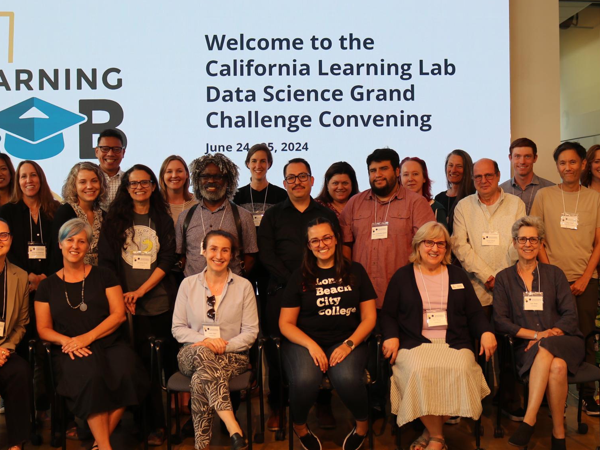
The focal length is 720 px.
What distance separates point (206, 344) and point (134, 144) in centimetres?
229

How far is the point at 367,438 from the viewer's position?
13.5 ft

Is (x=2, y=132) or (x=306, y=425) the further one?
(x=2, y=132)

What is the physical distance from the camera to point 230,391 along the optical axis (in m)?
3.73

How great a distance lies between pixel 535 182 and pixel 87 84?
3369 mm

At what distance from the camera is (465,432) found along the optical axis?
4238 mm

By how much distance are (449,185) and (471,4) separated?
151 centimetres

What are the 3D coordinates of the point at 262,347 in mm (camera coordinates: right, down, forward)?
(-191, 646, 3864)

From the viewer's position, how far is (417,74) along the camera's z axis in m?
5.46

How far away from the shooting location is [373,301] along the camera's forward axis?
398 cm

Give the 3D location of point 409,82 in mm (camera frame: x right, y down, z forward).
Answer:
(832, -1085, 5458)

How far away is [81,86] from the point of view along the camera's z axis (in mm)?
5633

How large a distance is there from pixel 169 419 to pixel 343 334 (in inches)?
40.7

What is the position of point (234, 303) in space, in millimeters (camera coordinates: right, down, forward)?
(-343, 423, 3944)

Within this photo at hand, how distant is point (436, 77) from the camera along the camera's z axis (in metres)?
5.44

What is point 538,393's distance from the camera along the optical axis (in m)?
3.71

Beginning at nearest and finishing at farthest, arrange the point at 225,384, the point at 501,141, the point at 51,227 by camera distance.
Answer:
1. the point at 225,384
2. the point at 51,227
3. the point at 501,141

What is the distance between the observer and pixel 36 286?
4373mm

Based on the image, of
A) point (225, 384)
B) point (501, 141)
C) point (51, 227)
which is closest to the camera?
point (225, 384)

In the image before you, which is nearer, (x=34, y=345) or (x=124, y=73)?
(x=34, y=345)

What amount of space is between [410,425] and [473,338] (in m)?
0.70

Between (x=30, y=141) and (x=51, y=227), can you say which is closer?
(x=51, y=227)

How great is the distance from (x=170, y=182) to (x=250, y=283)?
930mm
